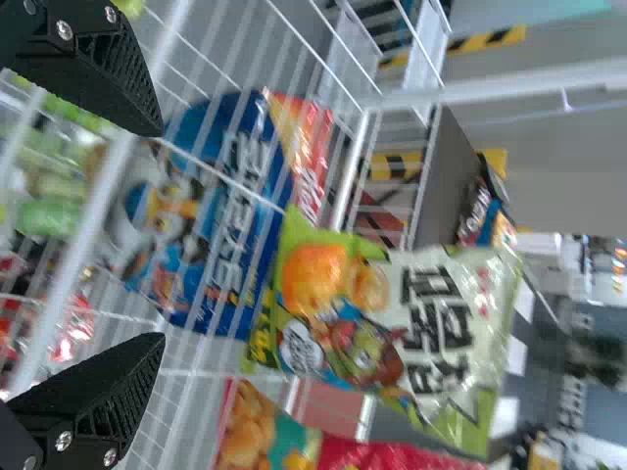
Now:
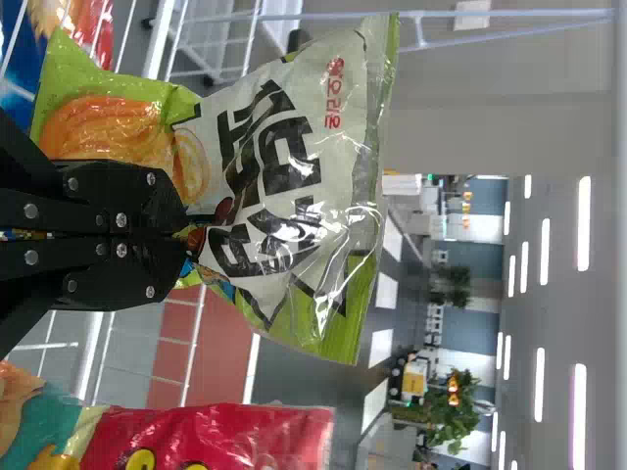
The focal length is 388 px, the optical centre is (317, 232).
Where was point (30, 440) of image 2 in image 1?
[284, 442]
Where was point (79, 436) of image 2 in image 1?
[312, 446]
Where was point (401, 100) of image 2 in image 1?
[540, 162]
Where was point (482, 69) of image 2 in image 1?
out of view
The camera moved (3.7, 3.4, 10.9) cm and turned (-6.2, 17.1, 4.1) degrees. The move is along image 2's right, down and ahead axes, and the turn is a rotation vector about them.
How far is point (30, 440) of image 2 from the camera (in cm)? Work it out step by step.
In image 1: (284, 442)
Lens distortion: small
With the camera's turn undone = (284, 442) rotated by (6.2, -17.1, -4.1) degrees = (180, 408)
Shift in x = 180 − 30 = 150 px
Pixels from centre = 180 − 317 = -137 px
Depth = (focal length × move right − pixels from centre × move ahead) / shift = (388 × 3.7 − (-137) × 10.9) / 150 = (1435.6 − (-1493.3)) / 150 = 2928.9 / 150 = 19.5 cm
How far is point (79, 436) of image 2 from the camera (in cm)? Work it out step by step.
In image 1: (312, 446)
Lens distortion: small
With the camera's turn undone = (312, 446) rotated by (6.2, -17.1, -4.1) degrees = (210, 406)
Shift in x = 210 − 79 = 131 px
Pixels from centre = 210 − 317 = -107 px
Depth = (focal length × move right − pixels from centre × move ahead) / shift = (388 × 3.7 − (-107) × 10.9) / 131 = (1435.6 − (-1166.3)) / 131 = 2601.9 / 131 = 19.9 cm
